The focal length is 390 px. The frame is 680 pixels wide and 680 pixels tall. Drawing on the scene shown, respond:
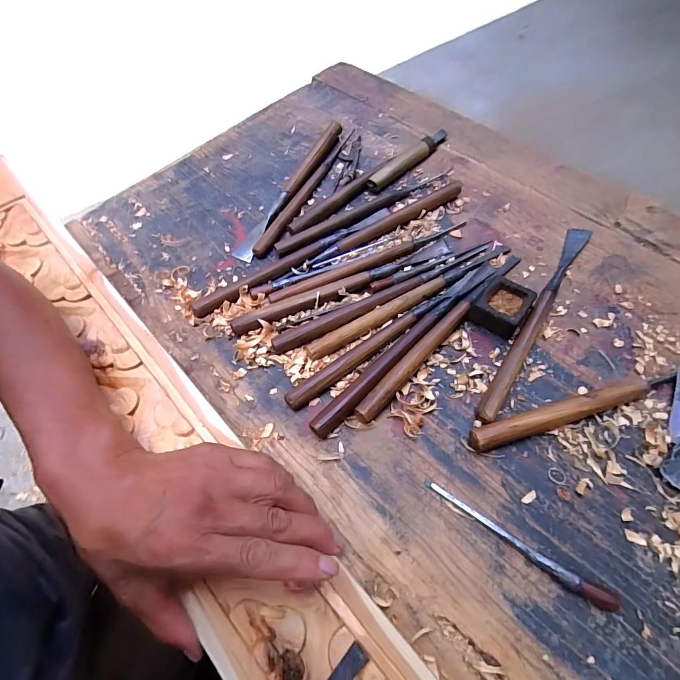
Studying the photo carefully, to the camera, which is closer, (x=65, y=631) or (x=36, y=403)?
(x=36, y=403)

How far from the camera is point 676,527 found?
295 millimetres

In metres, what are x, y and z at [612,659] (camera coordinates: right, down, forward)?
(0.181, 0.212, 0.259)

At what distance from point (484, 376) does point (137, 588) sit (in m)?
0.314

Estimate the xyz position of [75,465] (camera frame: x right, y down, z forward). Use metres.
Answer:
(-0.179, 0.085, 0.265)

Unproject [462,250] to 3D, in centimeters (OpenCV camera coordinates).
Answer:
(13.9, -10.1, 44.4)

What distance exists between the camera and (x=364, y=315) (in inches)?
15.41

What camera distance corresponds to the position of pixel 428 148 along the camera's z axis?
52.9 cm

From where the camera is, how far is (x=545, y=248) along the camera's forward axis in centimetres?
43.9

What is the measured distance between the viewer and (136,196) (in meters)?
0.534

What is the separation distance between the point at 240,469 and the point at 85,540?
3.92 inches

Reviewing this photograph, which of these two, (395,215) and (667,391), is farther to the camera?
(395,215)

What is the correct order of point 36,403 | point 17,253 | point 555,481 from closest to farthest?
point 36,403 → point 555,481 → point 17,253

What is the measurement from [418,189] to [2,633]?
0.559m

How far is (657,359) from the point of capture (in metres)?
0.363

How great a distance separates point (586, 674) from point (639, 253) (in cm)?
39.2

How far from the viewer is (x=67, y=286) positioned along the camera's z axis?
0.417m

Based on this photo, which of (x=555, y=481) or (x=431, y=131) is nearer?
(x=555, y=481)

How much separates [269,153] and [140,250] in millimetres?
228

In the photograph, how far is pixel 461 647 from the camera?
0.268 m

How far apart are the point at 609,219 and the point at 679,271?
94mm

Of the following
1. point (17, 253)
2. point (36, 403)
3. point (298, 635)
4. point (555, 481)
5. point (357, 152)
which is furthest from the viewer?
point (357, 152)

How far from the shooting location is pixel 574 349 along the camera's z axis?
14.73 inches
